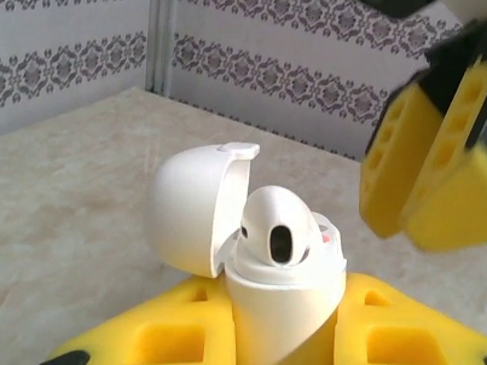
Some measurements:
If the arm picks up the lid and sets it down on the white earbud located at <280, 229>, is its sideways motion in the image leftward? no
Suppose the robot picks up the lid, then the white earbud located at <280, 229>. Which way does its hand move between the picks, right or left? right
